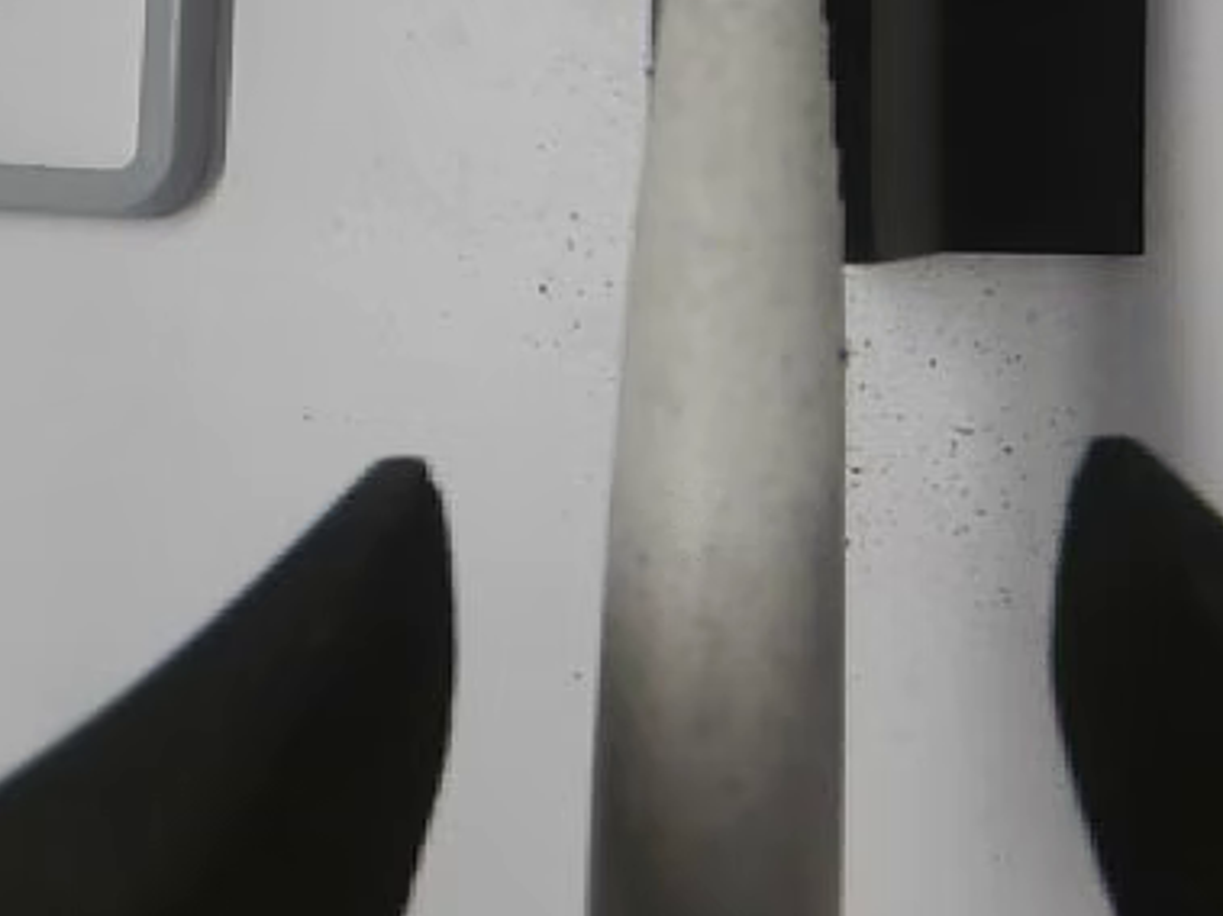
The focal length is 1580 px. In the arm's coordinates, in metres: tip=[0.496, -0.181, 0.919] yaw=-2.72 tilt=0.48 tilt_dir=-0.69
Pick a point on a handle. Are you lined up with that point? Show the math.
Handle: pixel (730, 340)
Going straight down, the gripper lands at: (758, 575)
Gap right in the picture ≈ 0.000 m
Gap up in the picture ≈ 0.019 m
Picture right, in the arm's axes = (cos(yaw), sin(yaw)) = (cos(-2.72), sin(-2.72)) = (-0.912, -0.409)
Picture up, in the arm's axes = (-sin(yaw), cos(yaw)) = (0.409, -0.912)
Move = gap right · picture right + gap up · picture up = 0.000 · (-0.912, -0.409) + 0.019 · (0.409, -0.912) = (0.008, -0.017) m
Goal = tip + move = (0.496, -0.181) + (0.008, -0.017) = (0.504, -0.198) m
Length of the move = √(0.008² + (-0.017)²) = 0.019 m
Lined up (within 0.02 m)? 0.019 < 0.02, so yes
